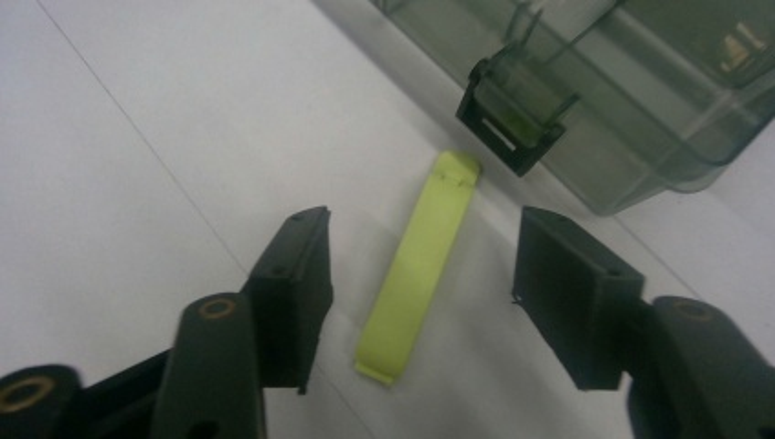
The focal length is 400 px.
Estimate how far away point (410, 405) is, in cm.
10.5
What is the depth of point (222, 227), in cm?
11.7
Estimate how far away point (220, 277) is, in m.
0.113
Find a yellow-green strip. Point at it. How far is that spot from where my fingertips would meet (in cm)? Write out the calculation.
Where the fingertips would meet: pixel (418, 242), depth: about 11.2 cm
Yellow-green strip: pixel (393, 324), depth: about 9.8 cm
Forward = object depth - fingertip depth = 9.8 - 11.2 = -1.4 cm
Right of the fingertips: about -0.7 cm
Down from the fingertips: about 2.0 cm
Distance = sqrt(forward^2 + right^2 + down^2) = sqrt((-1.4)^2 + (-0.7)^2 + 2.0^2) = 2.5 cm
